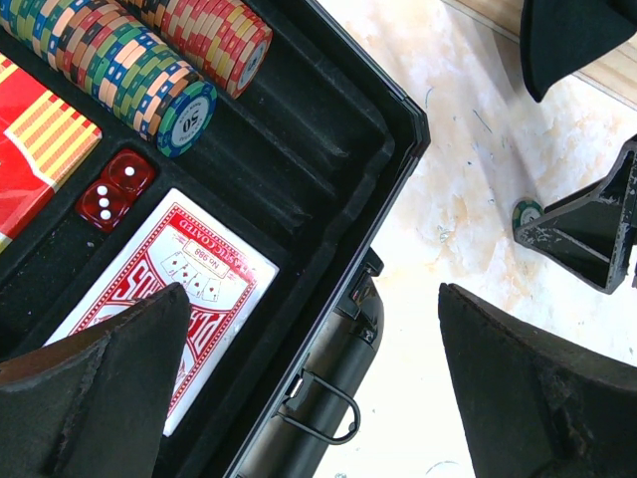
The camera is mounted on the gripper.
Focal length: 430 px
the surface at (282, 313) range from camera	0.203 m.
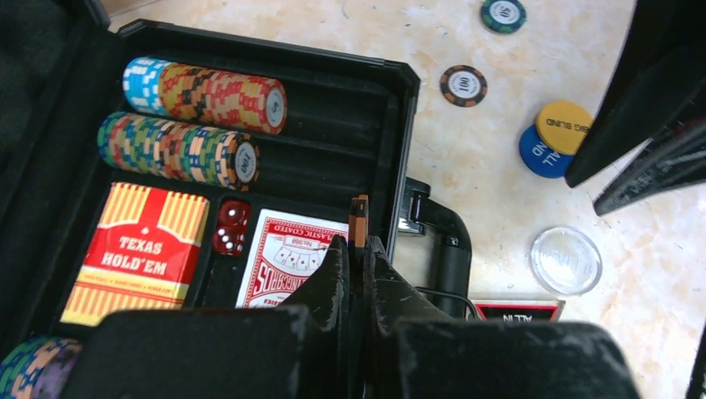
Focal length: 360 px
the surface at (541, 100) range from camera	0.304 m.
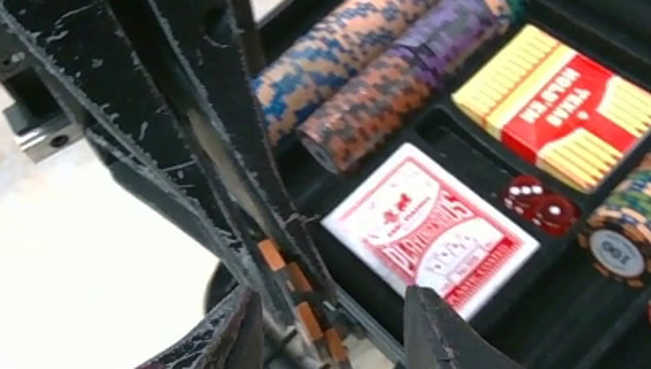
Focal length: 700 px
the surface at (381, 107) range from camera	0.373 m.
